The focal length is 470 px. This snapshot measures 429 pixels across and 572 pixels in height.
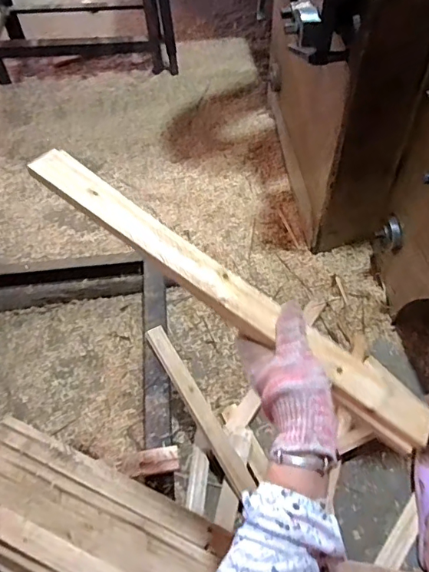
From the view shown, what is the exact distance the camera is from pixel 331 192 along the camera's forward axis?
1.118 metres

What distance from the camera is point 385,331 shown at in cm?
120.7

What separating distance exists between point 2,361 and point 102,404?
0.927ft

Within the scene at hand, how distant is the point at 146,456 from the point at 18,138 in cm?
124.8

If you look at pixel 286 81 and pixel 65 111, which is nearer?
pixel 286 81

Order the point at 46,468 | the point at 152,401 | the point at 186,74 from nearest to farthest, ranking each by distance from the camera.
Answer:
the point at 46,468
the point at 152,401
the point at 186,74

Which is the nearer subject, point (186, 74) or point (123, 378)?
point (123, 378)

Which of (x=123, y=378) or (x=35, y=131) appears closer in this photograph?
(x=123, y=378)

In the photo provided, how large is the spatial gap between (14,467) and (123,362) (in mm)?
364

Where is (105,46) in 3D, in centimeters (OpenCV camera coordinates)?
(-43.6, -96.1, 180.6)

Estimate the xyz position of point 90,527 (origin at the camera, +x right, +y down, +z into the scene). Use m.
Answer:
(-0.205, 0.399, 0.850)

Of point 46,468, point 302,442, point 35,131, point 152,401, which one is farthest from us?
point 35,131

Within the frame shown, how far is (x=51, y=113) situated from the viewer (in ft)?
5.685

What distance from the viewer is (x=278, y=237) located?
4.580 feet

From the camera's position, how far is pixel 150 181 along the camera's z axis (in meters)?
1.535

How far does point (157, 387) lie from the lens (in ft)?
3.368

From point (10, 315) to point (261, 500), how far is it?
1.043 metres

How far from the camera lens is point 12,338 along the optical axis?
1241 millimetres

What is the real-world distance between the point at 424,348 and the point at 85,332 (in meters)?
0.859

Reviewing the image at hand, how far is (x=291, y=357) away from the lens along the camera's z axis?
0.451 m

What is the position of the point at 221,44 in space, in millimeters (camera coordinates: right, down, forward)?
(31, -1065, 1959)

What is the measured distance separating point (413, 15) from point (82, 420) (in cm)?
107.3

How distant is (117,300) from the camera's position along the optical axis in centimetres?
128.4
